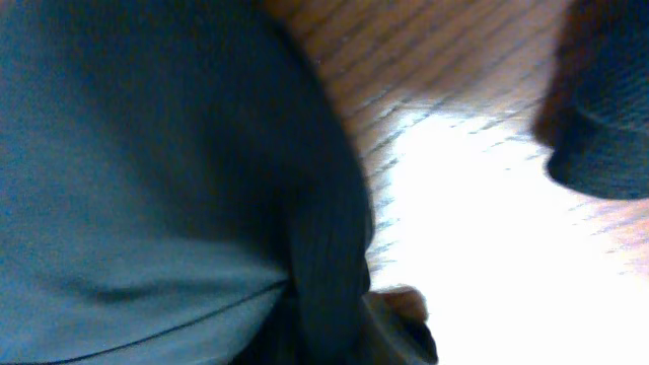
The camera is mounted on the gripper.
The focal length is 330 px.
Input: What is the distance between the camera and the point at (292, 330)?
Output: Approximately 0.065 m
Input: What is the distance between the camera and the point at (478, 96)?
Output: Approximately 0.063 m
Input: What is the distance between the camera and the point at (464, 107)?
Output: Approximately 0.065 m
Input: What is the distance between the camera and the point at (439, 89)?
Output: Approximately 0.063 m
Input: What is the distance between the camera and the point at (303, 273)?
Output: Approximately 0.078 m
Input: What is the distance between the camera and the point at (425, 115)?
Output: Approximately 0.066 m
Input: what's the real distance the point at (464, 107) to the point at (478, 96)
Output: Approximately 0.003 m
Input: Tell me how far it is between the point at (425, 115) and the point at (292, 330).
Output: Approximately 0.051 m
